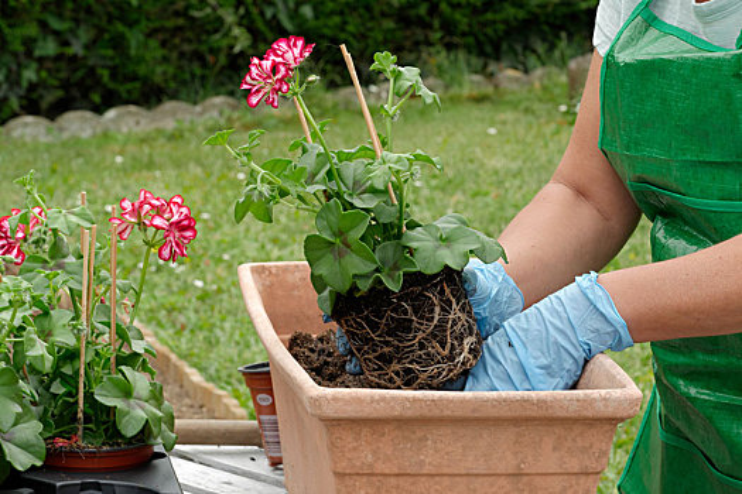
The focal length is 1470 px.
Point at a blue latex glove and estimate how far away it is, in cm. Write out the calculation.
Position in the image: (551, 340)
Edges: (465, 388), (615, 306)
Apparent size = √((615 − 465)² + (388 − 306)²) = 171 px
Actual size ≈ 15.1 cm
Depth = focal length × actual size ÷ apparent size = 1470 × 15.1 ÷ 171 = 129.8 cm
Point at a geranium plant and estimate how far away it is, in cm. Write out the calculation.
Position in the image: (356, 203)
Edges: (272, 45), (450, 378)
Apparent size = √((450 − 272)² + (378 − 45)²) = 378 px
Actual size ≈ 32.5 cm
Depth = focal length × actual size ÷ apparent size = 1470 × 32.5 ÷ 378 = 126.4 cm
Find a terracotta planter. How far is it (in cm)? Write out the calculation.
Position in the image: (99, 459)
Edges: (44, 462), (153, 453)
Apparent size = √((153 − 44)² + (462 − 453)²) = 109 px
Actual size ≈ 10.3 cm
Depth = focal length × actual size ÷ apparent size = 1470 × 10.3 ÷ 109 = 138.9 cm
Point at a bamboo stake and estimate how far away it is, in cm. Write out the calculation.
Position in the image: (84, 333)
Edges: (81, 441), (84, 229)
Apparent size = √((84 − 81)² + (441 − 229)²) = 212 px
Actual size ≈ 19.7 cm
Depth = focal length × actual size ÷ apparent size = 1470 × 19.7 ÷ 212 = 136.6 cm
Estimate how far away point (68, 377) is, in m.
1.413
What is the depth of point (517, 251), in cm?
153.5
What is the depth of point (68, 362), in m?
1.410
